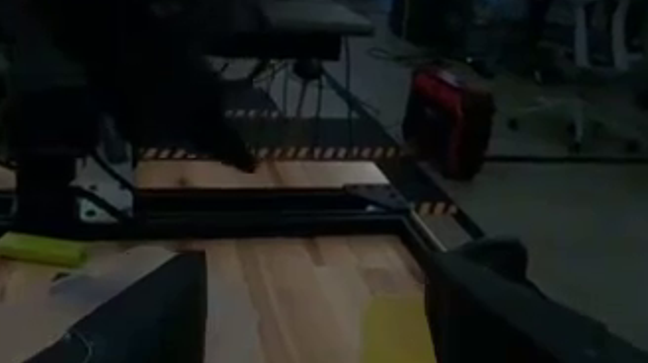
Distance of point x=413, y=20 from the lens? 458.2 cm
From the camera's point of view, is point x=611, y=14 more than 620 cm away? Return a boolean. false
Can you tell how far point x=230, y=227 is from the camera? 64.2 cm
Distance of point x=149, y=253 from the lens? 60.0 cm
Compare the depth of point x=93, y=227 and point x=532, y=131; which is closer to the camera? point x=93, y=227
